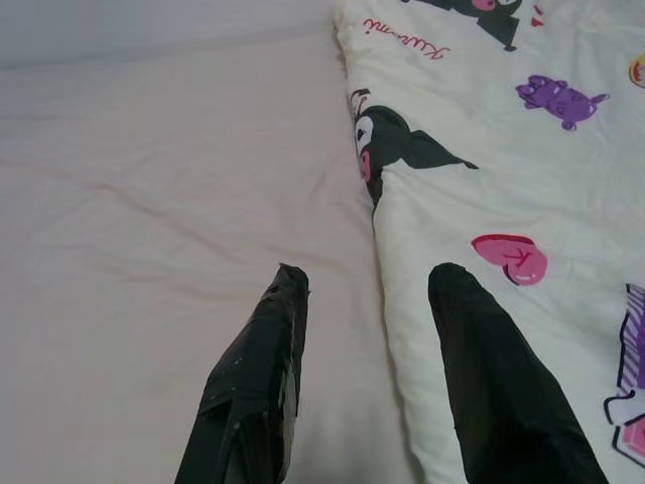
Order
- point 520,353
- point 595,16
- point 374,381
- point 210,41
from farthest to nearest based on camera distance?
point 210,41, point 595,16, point 374,381, point 520,353

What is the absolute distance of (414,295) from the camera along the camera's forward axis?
1.197 feet

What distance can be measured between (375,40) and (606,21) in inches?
14.82

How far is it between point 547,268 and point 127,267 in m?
0.460

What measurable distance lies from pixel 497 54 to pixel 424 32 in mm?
118

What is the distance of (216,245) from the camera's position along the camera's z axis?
0.501 m

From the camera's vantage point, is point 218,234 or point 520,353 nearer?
point 520,353

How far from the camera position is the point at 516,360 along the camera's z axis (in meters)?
0.068

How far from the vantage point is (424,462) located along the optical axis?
293 millimetres

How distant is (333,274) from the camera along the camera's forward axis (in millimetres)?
454

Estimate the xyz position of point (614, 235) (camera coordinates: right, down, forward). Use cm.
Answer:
(28.2, -0.7, 40.3)

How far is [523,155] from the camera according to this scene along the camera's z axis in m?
0.484

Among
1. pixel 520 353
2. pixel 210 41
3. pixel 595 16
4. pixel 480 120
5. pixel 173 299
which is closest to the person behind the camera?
pixel 520 353

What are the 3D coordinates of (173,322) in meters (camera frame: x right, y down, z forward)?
(-0.166, 0.086, 0.437)

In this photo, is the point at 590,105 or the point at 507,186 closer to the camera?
the point at 507,186

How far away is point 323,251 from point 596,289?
0.272 metres

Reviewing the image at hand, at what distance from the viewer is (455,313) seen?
8.7cm

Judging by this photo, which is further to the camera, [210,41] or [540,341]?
[210,41]

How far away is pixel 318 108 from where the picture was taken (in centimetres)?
65.3

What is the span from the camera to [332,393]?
37.2cm

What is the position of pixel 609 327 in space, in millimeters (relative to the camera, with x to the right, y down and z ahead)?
(230, 70, 334)

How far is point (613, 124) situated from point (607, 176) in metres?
0.101

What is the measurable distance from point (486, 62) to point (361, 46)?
0.624 feet
